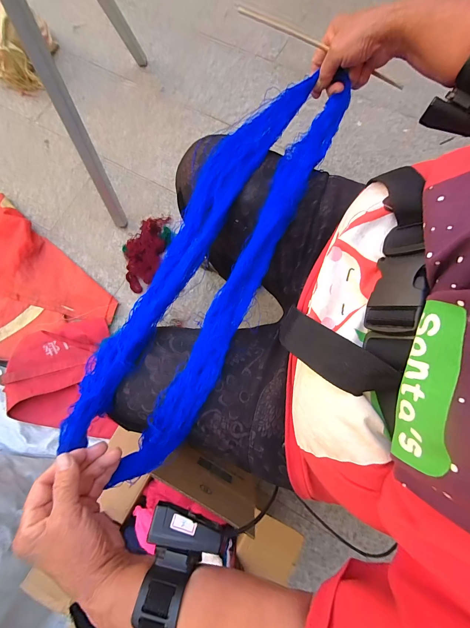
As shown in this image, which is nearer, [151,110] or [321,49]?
[321,49]

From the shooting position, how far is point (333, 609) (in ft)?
0.655

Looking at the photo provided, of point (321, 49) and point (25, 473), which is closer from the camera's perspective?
point (321, 49)

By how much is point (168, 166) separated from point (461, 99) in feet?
2.569

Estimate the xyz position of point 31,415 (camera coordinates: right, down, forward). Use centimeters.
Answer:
(-48.7, 24.1, 68.7)

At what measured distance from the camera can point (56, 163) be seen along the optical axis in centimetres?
96.2

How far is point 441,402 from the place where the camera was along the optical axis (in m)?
0.146

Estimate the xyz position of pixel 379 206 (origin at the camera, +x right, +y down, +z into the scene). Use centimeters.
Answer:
(11.3, -8.3, 22.4)

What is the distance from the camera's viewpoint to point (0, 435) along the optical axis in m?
0.689

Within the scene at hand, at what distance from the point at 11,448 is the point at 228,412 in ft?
2.167

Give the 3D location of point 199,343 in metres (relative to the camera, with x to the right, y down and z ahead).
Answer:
(-0.040, 0.034, 0.327)

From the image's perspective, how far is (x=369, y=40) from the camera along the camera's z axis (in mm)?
352

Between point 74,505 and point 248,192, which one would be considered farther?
point 248,192

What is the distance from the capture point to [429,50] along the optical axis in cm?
33.4

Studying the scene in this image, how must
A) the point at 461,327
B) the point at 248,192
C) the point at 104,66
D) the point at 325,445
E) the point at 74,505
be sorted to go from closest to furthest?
the point at 461,327, the point at 325,445, the point at 74,505, the point at 248,192, the point at 104,66

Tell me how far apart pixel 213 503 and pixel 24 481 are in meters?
0.436

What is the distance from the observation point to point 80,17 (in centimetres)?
109.9

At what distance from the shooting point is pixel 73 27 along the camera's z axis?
1082 mm

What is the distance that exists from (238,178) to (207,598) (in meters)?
0.426

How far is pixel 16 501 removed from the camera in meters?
0.571

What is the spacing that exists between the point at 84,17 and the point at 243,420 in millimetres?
1586

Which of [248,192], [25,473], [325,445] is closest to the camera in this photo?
[325,445]

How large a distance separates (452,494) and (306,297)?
23.1cm
